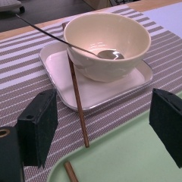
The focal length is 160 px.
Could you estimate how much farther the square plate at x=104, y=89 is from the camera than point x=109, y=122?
33 mm
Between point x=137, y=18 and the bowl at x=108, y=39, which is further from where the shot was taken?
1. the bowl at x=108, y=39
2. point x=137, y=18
2
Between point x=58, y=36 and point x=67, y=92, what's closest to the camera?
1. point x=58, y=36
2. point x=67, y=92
2
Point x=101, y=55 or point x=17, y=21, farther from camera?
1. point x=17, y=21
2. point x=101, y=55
1
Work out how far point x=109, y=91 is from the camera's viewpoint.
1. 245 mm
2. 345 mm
1
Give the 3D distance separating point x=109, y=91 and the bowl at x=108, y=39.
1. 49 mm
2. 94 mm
2
